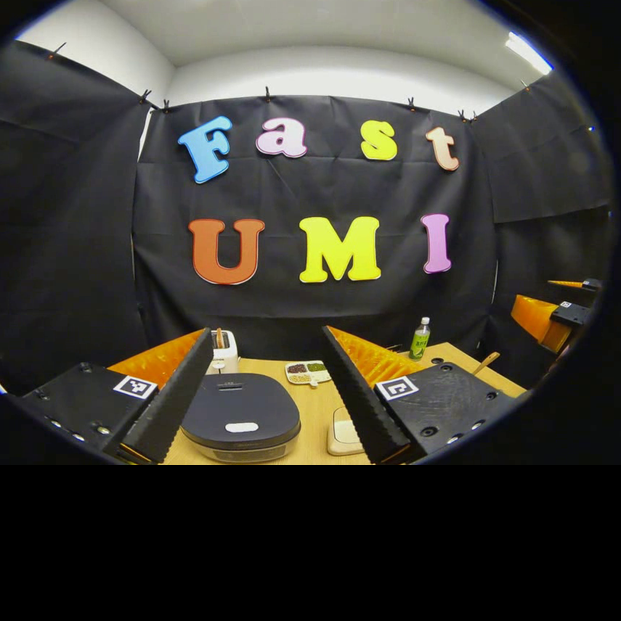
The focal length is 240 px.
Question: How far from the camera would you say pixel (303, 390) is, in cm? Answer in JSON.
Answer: {"value_cm": 54}

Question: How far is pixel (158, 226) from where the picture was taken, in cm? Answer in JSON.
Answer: {"value_cm": 82}

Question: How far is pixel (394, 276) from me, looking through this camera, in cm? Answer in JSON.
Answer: {"value_cm": 91}

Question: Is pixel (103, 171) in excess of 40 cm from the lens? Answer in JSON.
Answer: {"value": true}

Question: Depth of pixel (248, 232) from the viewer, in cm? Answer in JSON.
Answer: {"value_cm": 88}

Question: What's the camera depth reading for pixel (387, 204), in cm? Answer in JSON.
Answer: {"value_cm": 95}

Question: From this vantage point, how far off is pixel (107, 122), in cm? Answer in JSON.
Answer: {"value_cm": 55}

